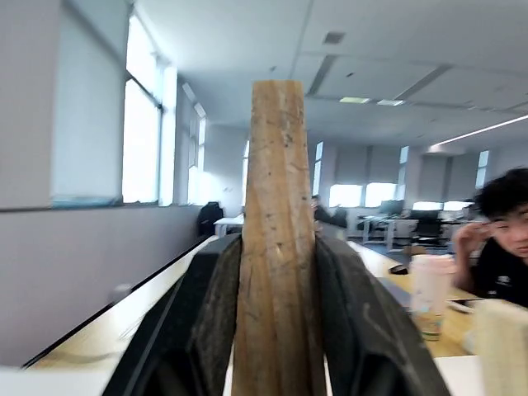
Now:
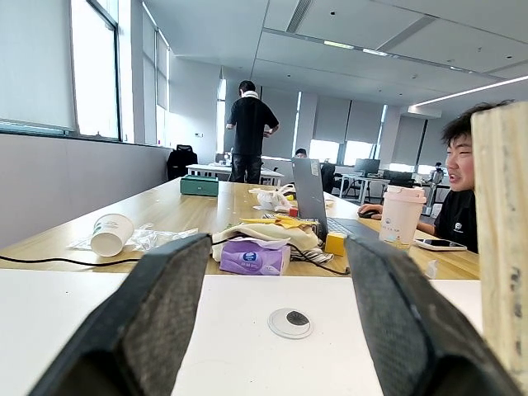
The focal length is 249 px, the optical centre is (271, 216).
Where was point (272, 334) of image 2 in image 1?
out of view
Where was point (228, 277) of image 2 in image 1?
hidden
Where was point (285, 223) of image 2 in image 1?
hidden
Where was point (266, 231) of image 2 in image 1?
hidden
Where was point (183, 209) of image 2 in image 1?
hidden
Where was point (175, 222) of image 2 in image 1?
hidden
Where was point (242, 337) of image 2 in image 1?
out of view
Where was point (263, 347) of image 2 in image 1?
out of view
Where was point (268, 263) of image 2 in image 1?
hidden
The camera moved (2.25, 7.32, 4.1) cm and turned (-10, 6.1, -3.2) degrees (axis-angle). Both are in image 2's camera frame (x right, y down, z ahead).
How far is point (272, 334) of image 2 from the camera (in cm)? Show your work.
Same point in image 1: out of view, so can't triangulate
Depth ≈ 29.4 cm
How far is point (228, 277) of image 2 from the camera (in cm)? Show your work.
Same point in image 1: hidden, so can't triangulate
Depth ≈ 40.8 cm
